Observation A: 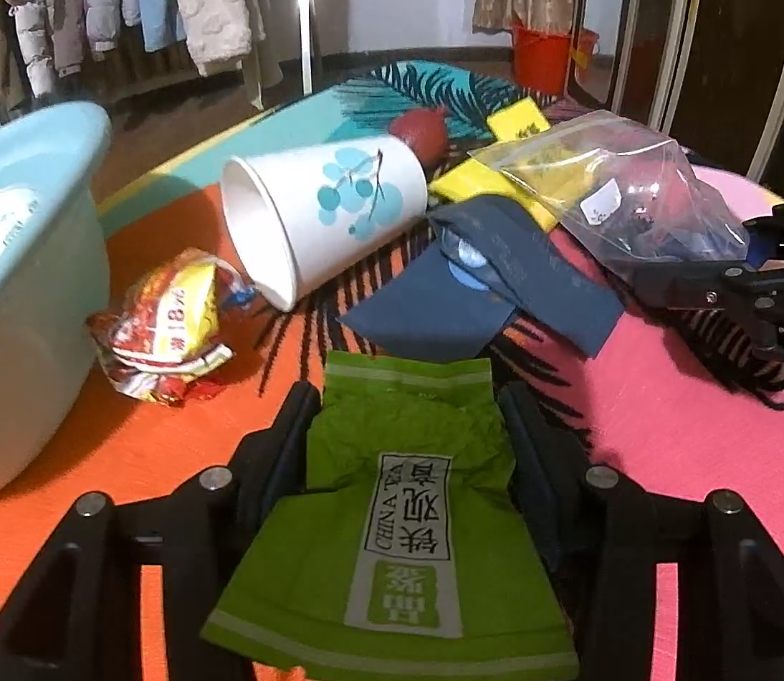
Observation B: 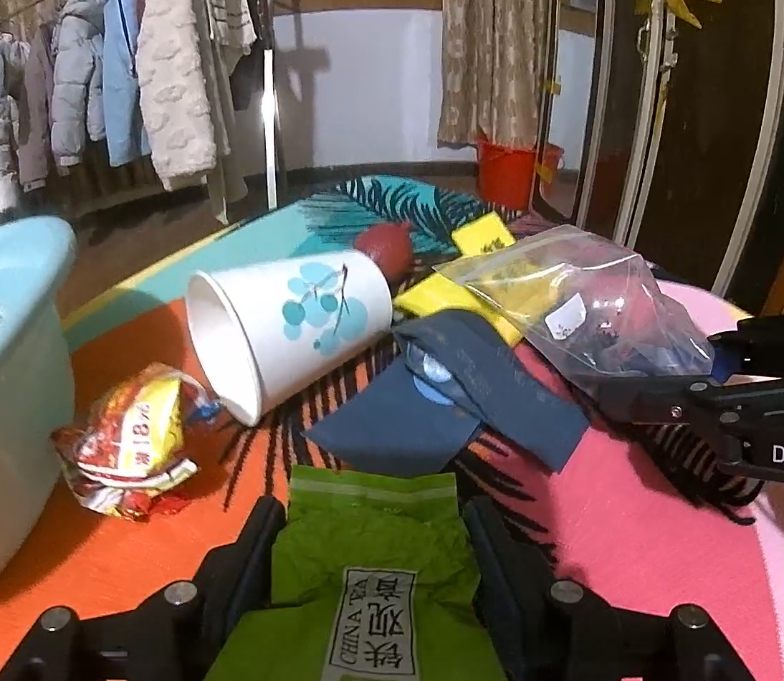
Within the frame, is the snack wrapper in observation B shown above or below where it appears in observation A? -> below
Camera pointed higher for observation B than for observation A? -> yes
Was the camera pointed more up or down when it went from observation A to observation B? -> up
